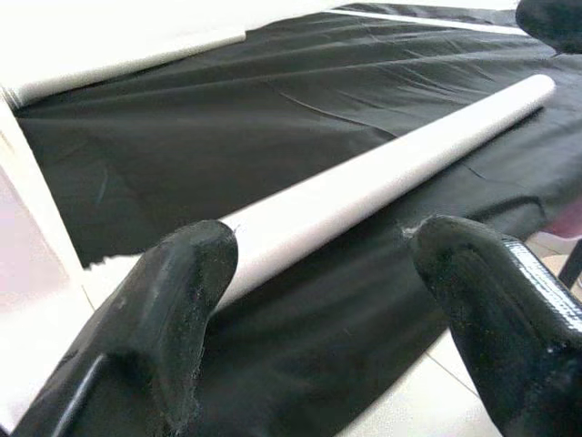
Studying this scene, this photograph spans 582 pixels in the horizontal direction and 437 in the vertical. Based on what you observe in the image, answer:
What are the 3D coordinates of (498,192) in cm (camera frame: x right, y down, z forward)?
(14.6, -1.8, 26.1)

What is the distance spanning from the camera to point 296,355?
0.177 metres

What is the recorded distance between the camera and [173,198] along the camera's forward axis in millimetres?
296

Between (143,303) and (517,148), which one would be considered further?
(517,148)

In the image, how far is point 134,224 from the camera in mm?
278

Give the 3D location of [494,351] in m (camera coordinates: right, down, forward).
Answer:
(0.037, 0.025, 0.069)

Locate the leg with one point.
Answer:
(382, 177)

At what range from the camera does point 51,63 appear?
0.544 metres

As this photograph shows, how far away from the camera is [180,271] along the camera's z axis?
70 millimetres

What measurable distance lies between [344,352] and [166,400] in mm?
128

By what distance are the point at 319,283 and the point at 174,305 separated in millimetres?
150

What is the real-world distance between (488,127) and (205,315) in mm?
310

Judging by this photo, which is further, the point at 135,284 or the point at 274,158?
the point at 274,158

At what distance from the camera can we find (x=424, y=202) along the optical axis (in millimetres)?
264

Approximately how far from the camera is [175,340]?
0.065m

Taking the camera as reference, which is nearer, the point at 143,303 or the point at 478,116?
the point at 143,303

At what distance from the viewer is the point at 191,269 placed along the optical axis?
0.237ft

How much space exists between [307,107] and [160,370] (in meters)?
0.411
